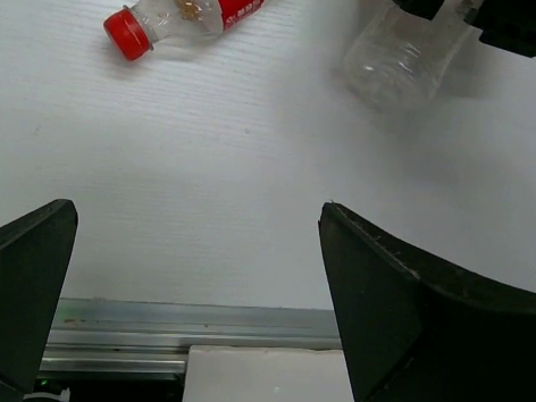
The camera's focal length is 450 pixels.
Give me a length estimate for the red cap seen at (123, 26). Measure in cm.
Approximately 2.9 cm
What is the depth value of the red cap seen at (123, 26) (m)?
Approximately 0.264 m
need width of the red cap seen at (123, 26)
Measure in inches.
Approximately 0.7 in
